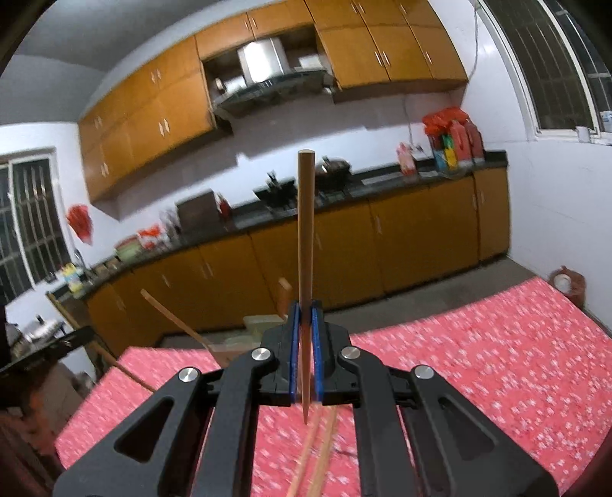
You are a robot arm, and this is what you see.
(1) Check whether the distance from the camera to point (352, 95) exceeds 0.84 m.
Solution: Yes
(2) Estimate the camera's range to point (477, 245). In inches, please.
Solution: About 55.7 in
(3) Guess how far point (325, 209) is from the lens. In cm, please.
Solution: About 139.4 cm
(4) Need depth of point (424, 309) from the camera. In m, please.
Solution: About 1.349 m
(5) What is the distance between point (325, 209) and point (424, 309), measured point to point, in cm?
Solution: About 89.7 cm
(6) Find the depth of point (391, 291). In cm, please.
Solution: About 156.3 cm
